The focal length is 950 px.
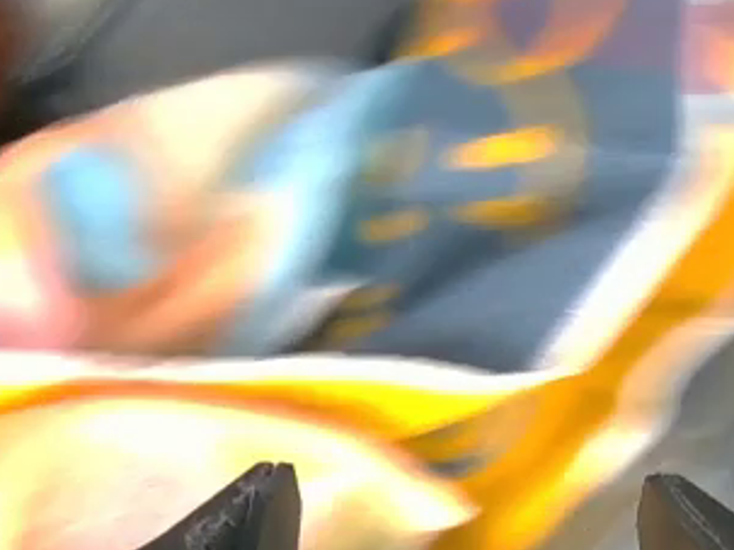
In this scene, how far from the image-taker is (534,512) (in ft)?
0.95

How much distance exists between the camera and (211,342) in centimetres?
26.2

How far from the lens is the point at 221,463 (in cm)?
24.7

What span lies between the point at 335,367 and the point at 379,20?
0.419 ft

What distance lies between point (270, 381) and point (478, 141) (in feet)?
0.34

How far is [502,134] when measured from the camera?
298 mm

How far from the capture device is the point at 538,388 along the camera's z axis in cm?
28.0

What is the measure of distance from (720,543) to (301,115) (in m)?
0.22

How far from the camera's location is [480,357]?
0.28 m

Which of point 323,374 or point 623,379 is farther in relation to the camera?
point 623,379

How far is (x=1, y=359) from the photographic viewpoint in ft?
0.76

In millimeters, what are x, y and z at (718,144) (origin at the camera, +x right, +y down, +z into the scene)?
(109, -41, 289)

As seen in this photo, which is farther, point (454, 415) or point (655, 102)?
point (655, 102)

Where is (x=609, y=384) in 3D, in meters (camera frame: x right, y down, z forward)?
(0.075, 0.033, 0.287)

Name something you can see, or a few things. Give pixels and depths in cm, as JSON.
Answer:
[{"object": "patterned towel", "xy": [560, 64], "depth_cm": 29.8}, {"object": "orange towel", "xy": [76, 497], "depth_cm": 23.3}]

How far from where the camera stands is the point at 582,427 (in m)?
0.29

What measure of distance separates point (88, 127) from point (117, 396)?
76 mm

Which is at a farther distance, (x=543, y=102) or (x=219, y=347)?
(x=543, y=102)
